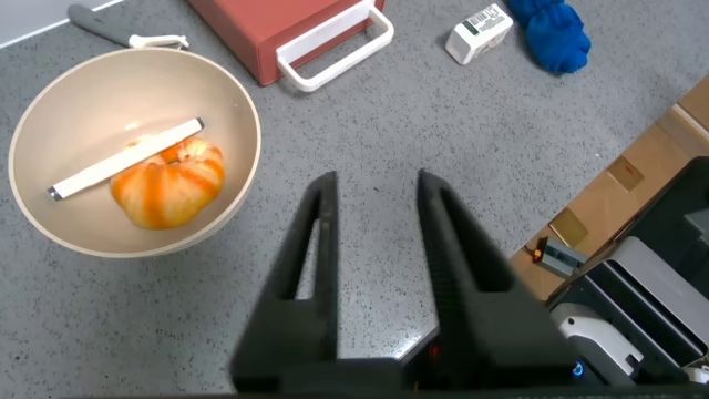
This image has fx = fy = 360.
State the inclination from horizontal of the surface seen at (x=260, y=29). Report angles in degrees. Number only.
9
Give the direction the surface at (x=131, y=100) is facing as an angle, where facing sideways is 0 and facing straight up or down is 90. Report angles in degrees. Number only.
23
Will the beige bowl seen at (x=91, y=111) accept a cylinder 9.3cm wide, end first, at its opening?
yes
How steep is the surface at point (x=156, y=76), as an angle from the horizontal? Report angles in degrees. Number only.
75
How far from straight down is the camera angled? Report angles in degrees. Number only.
21
